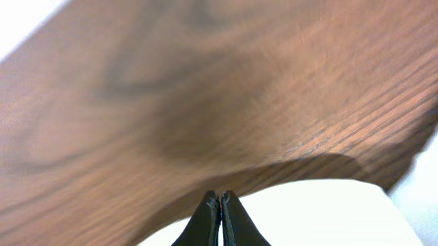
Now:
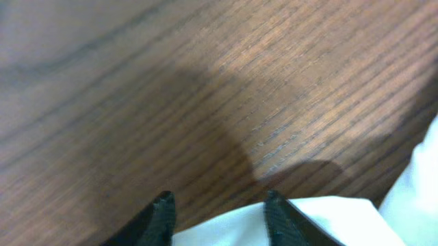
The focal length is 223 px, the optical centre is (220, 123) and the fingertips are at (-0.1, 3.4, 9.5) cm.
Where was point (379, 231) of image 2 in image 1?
[386, 211]
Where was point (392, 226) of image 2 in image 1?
[397, 208]
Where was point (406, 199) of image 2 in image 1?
[409, 190]
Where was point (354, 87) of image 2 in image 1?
[374, 106]
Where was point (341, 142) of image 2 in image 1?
[362, 147]
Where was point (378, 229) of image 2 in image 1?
[385, 210]
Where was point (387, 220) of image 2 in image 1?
[393, 204]
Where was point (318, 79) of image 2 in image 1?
[346, 101]
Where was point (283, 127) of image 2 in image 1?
[318, 133]
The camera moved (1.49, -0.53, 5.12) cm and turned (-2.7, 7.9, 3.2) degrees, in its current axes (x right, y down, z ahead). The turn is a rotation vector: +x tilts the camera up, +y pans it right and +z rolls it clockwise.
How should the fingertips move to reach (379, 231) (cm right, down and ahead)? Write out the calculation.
Match in image 1: (386, 211)
Lens distortion: small
With the camera's turn undone = (386, 211) rotated by (2.7, -7.9, -3.2) degrees = (344, 185)
Shift in y = 185 - 231 = -46 px
Pixels from centre = 185 - 123 = 62 px
Depth = (focal length × move down - pixels from centre × move ahead) / shift = (223 × (-0.53) - 62 × 5.12) / (-46) = (-118.19 - 317.44) / (-46) = -435.63 / (-46) = 9.5 cm
Right of the camera = (x - centre x) × depth / focal length = (379 - 220) × 9.5 / 223 = 6.8 cm
Down from the camera = (y - centre y) × depth / focal length = (231 - 123) × 9.5 / 223 = 4.6 cm
From the fingertips = (right, down, depth) - fingertips = (6.8, 4.6, 9.5) - (-0.1, 3.4, 9.5) = (6.9, 1.2, 0.0) cm
Between the fingers? no
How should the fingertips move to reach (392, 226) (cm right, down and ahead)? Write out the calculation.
Match in image 1: (397, 208)
Lens distortion: small
With the camera's turn undone = (397, 208) rotated by (2.7, -7.9, -3.2) degrees = (353, 181)
Shift in y = 181 - 226 = -45 px
Pixels from centre = 181 - 123 = 58 px
Depth = (focal length × move down - pixels from centre × move ahead) / shift = (223 × (-0.53) - 58 × 5.12) / (-45) = (-118.19 - 296.96) / (-45) = -415.15 / (-45) = 9.2 cm
Right of the camera = (x - centre x) × depth / focal length = (392 - 220) × 9.2 / 223 = 7.1 cm
Down from the camera = (y - centre y) × depth / focal length = (226 - 123) × 9.2 / 223 = 4.2 cm
From the fingertips = (right, down, depth) - fingertips = (7.1, 4.2, 9.2) - (-0.1, 3.4, 9.5) = (7.2, 0.8, -0.3) cm
Between the fingers? no
